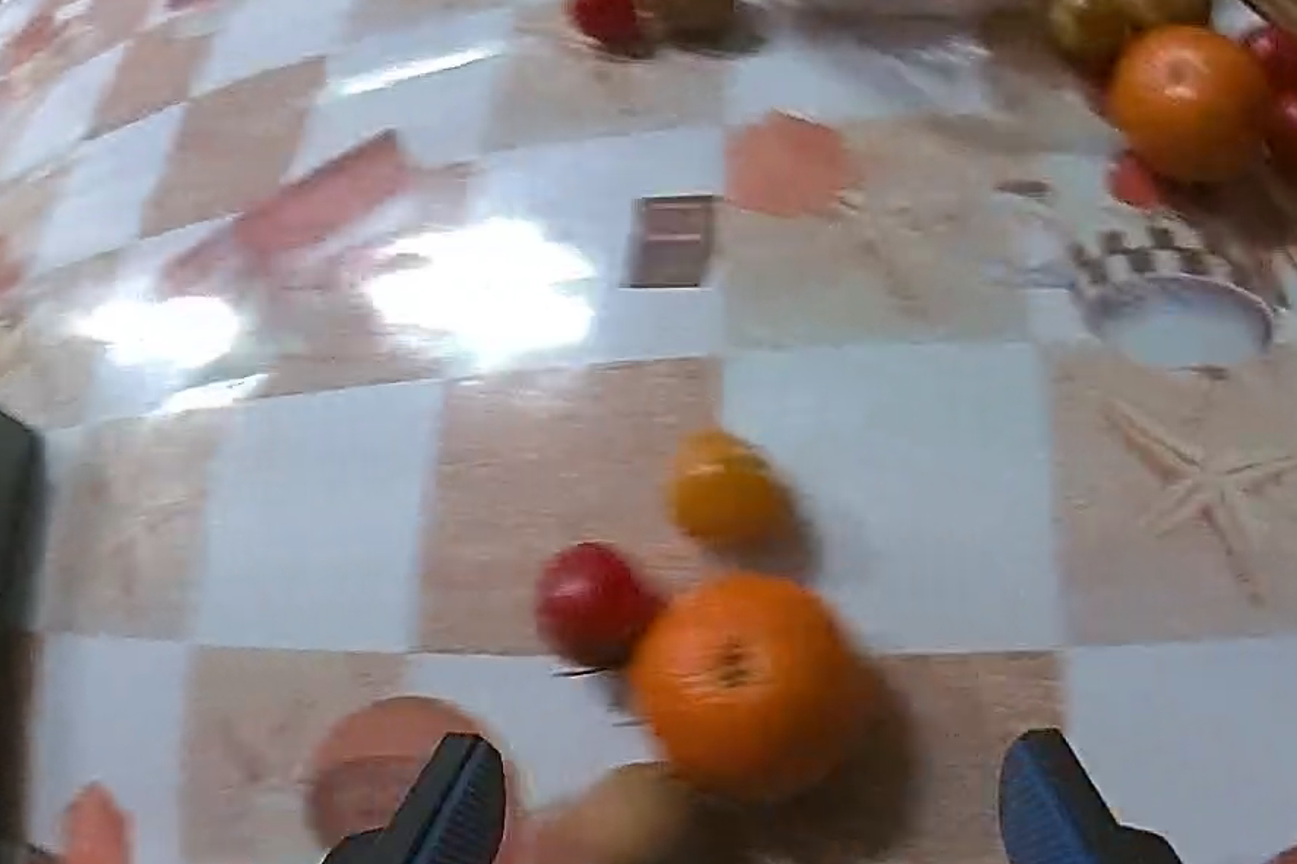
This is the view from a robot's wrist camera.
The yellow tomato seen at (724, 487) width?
2.4 cm.

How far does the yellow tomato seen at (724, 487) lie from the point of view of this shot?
16.1 cm.

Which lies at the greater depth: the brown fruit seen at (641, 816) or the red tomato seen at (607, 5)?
The red tomato.

